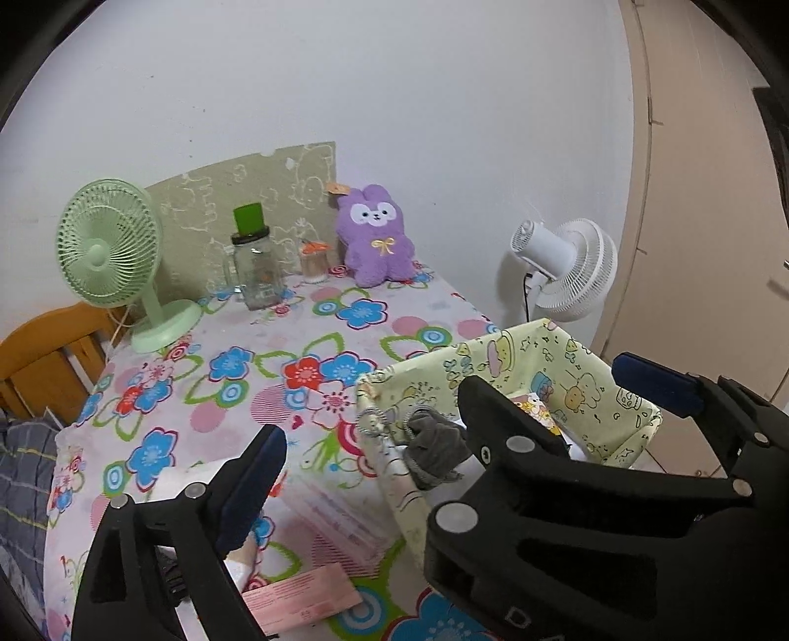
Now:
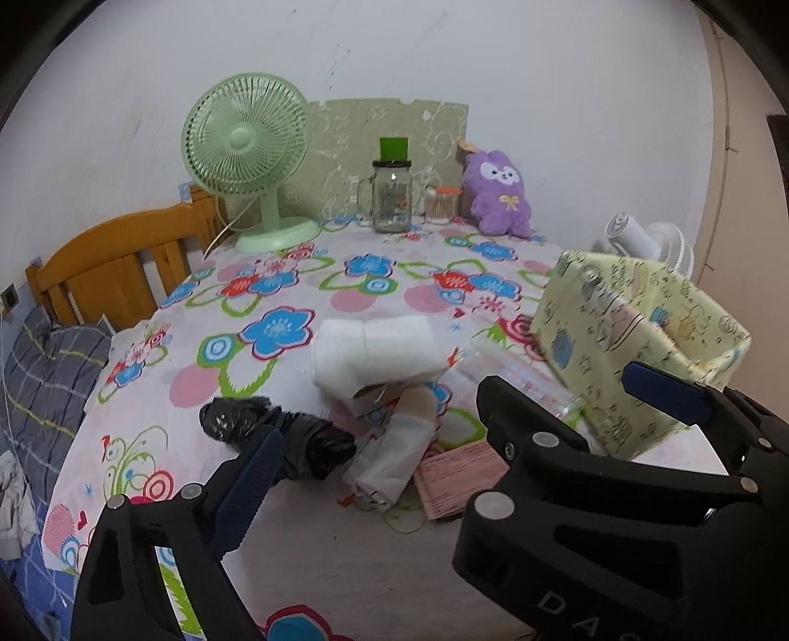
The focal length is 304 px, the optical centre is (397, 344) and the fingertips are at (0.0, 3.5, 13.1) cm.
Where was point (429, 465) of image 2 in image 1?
[250, 597]
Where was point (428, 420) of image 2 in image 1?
[243, 563]
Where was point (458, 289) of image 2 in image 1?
[304, 387]
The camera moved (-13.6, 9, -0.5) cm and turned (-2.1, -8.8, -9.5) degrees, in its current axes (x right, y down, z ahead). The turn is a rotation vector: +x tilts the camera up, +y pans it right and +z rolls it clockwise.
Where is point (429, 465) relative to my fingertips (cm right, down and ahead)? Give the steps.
In image 1: (250, 597)
Lens distortion: too large to triangulate
Depth by eye ~ 17.5 cm
Right of the camera ~ 1.9 cm
Down from the camera ~ 7.4 cm
Offset = (right, down, depth) - fingertips = (1.9, 7.4, 17.5) - (0.0, 3.5, 13.1) = (1.9, 3.9, 4.4) cm
Between the fingers? no
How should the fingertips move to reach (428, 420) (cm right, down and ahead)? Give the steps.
In image 1: (243, 563)
Lens distortion: too large to triangulate
Depth by eye ~ 19.1 cm
Right of the camera = (x - centre x) * depth / focal length = (428 - 397) * 19.1 / 304 = 1.9 cm
Down from the camera = (y - centre y) * depth / focal length = (420 - 344) * 19.1 / 304 = 4.8 cm
Offset = (right, down, depth) - fingertips = (1.9, 4.8, 19.1) - (0.0, 3.5, 13.1) = (1.9, 1.3, 6.0) cm
Between the fingers? no
